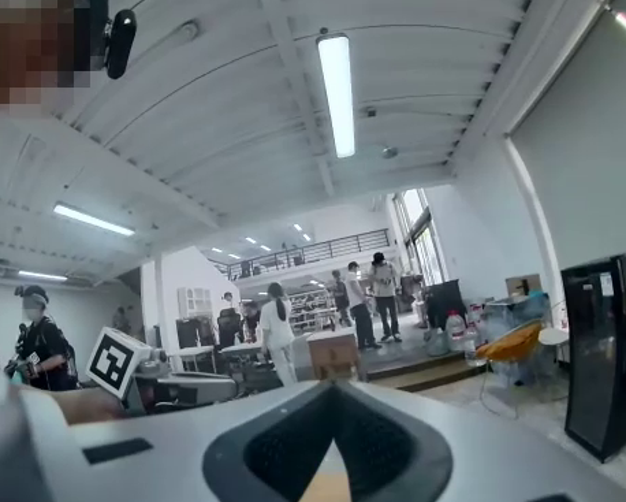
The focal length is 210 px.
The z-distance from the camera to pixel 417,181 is 2.9 m.
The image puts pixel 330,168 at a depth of 2.7 m.
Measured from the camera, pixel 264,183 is 2.8 m away.
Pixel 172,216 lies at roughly 3.0 m from the camera.
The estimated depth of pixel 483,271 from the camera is 2.4 m.
